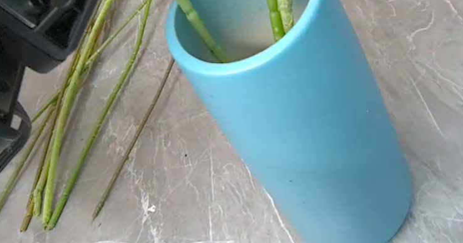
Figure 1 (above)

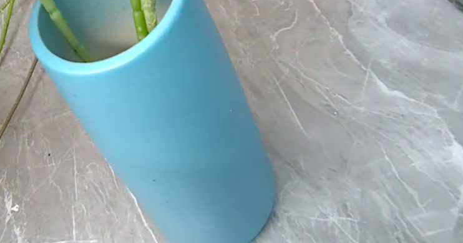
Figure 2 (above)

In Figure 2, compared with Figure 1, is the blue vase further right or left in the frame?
left
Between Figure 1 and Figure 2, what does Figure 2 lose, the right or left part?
left
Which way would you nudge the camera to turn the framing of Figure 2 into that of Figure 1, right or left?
left
